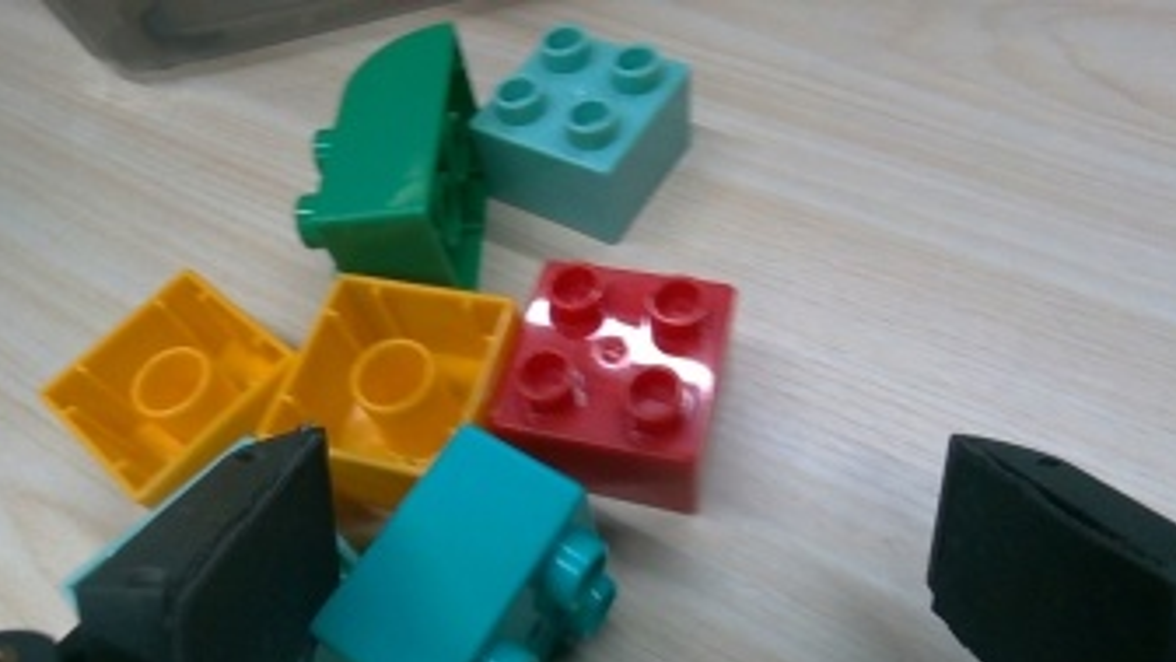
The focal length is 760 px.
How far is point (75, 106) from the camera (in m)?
0.200
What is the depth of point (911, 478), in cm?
11.9
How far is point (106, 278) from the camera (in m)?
0.166
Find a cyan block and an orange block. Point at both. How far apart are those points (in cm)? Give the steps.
Cyan block: pixel (579, 127), depth ≈ 13.4 cm
Orange block: pixel (162, 394), depth ≈ 12.4 cm
Difference across the image ≈ 8.3 cm
Depth difference = 13.4 - 12.4 = 1.0 cm
Distance = √(difference across the image² + depth difference²) = √(8.3² + 1.0²) = 8.4 cm
